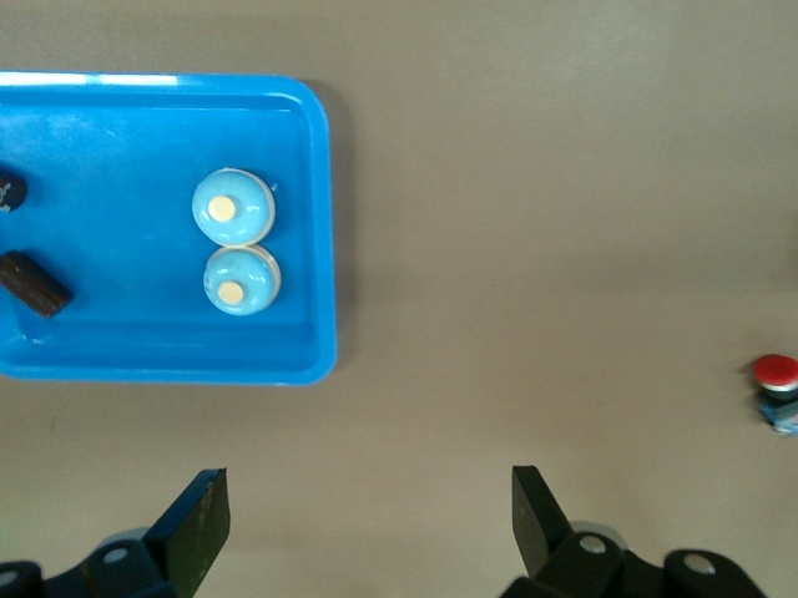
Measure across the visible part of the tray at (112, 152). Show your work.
True span ~ 26.6 cm
Edges: (167, 75), (167, 381)
Apparent span = 381 - 75 = 306 px
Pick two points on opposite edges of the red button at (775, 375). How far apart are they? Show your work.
True span ~ 3.3 cm
Edges: (775, 355), (775, 389)
Apparent span = 389 - 355 = 34 px
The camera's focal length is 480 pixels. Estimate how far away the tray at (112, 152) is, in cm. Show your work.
Depth = focal length * true span / apparent span = 480 * 26.6 / 306 = 41.7 cm
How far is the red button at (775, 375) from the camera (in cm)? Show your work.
Depth = focal length * true span / apparent span = 480 * 3.3 / 34 = 46.6 cm
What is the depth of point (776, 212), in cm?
41.2
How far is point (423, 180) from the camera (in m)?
0.407
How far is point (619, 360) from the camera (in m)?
0.471
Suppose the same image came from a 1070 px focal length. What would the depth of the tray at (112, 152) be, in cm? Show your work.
Depth = focal length * true span / apparent span = 1070 * 26.6 / 306 = 93.0 cm
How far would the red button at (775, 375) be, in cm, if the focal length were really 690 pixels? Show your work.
Depth = focal length * true span / apparent span = 690 * 3.3 / 34 = 67.0 cm
